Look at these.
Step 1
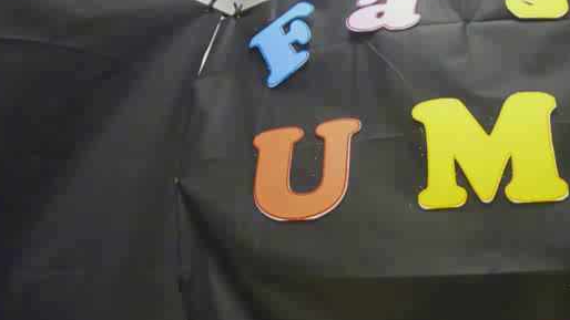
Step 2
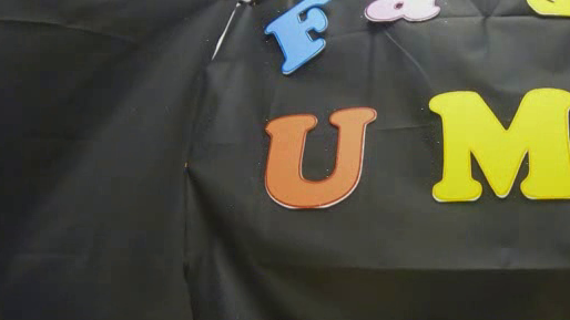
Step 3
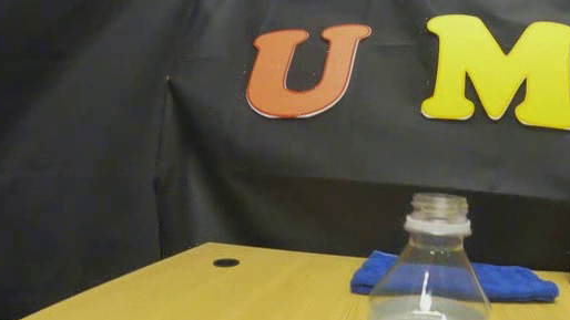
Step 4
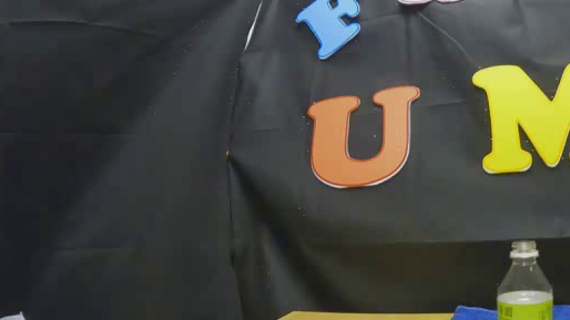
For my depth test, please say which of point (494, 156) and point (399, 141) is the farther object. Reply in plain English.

Point (399, 141) is more distant.

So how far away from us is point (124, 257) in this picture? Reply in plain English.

Looks like 75.3cm.

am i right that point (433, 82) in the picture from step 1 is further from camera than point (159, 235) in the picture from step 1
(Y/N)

N

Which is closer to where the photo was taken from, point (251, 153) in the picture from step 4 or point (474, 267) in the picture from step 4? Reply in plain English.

Point (474, 267) in the picture from step 4 is nearer.

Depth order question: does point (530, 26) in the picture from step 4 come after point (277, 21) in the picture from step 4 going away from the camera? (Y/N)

N

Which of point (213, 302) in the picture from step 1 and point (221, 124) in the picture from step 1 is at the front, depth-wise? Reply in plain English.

Point (213, 302) in the picture from step 1 is closer to the camera.

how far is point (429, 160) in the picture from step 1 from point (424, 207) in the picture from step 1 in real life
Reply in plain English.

Around 11.6cm.

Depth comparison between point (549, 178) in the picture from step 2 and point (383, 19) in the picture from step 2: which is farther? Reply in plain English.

point (383, 19) in the picture from step 2

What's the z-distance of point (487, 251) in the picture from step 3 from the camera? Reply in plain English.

It's about 55.0cm away.

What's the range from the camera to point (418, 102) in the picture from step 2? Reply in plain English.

Depth: 73.9cm.

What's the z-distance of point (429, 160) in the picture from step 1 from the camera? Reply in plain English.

Its depth is about 68.4cm.

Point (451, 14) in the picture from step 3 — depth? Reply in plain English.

It's about 63.8cm away.

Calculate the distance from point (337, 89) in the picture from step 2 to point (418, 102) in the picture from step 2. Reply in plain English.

Estimated: 21.5cm.

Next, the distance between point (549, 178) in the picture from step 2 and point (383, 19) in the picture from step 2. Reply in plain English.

About 63.9cm, straight-line.

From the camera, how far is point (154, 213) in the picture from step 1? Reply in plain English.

Somewhere near 91.3cm.

